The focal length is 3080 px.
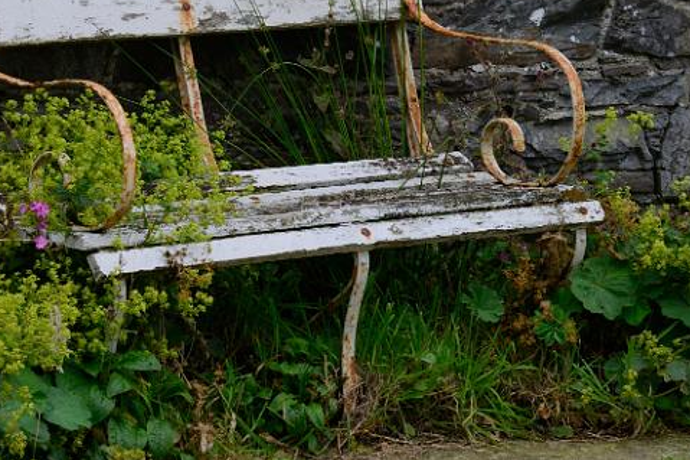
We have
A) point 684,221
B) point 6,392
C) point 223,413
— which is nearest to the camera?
point 6,392

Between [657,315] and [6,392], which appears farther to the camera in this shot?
[657,315]

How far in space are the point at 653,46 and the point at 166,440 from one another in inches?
135

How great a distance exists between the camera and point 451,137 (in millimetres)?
8908

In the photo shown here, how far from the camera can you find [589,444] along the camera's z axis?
7089 mm

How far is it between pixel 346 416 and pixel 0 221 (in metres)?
0.90

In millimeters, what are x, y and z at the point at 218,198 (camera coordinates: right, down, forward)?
(-277, -69, 6727)

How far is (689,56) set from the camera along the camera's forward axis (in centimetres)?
940

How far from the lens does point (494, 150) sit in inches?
350

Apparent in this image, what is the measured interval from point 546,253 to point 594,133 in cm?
158

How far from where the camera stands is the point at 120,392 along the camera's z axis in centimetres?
625

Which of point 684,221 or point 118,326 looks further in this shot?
point 684,221

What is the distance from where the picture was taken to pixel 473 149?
29.7ft

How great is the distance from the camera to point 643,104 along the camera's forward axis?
30.6ft

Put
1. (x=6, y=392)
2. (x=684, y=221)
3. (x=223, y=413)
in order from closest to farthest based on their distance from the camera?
(x=6, y=392), (x=223, y=413), (x=684, y=221)

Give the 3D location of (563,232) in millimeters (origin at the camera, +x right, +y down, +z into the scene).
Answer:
(554, 7, 7798)

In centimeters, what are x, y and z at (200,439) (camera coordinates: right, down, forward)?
(-30, 44, 650)

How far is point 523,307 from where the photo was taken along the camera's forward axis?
7783mm

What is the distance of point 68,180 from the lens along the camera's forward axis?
664cm

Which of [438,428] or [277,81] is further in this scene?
[277,81]

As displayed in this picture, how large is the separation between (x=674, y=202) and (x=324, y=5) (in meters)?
1.62

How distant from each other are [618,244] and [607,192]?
52cm

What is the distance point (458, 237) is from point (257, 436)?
0.73 m
